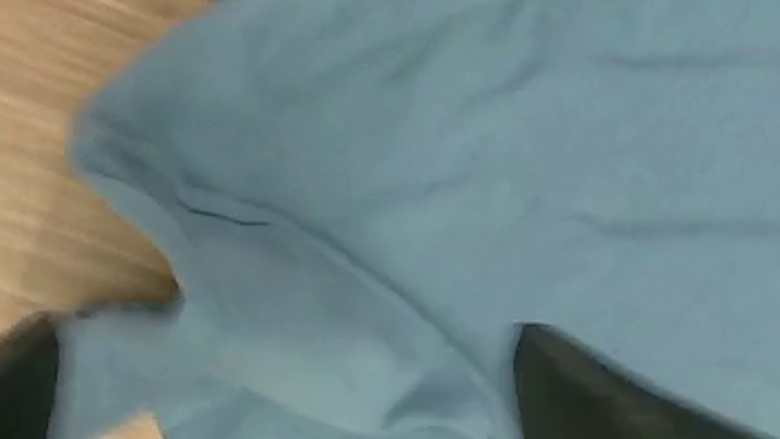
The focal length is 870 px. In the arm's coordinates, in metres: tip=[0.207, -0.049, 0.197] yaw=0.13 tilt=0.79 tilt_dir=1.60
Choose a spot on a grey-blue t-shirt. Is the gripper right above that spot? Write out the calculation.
Grey-blue t-shirt: pixel (600, 100)
Where the gripper would land: (248, 239)
Offset right in the picture ≈ 0.140 m
Offset up in the picture ≈ 0.054 m
Picture right, in the arm's axes = (cos(yaw), sin(yaw)) = (cos(0.13), sin(0.13)) = (0.992, 0.130)
Picture up, in the arm's axes = (-sin(yaw), cos(yaw)) = (-0.130, 0.992)
Move = offset right · picture right + offset up · picture up = 0.140 · (0.992, 0.130) + 0.054 · (-0.130, 0.992) = (0.132, 0.072) m
Goal = tip + move = (0.207, -0.049) + (0.132, 0.072) = (0.339, 0.023) m
Length of the move = √(0.132² + 0.072²) = 0.150 m
Lined up (within 0.02 m)? 0.150 ≥ 0.02, so no
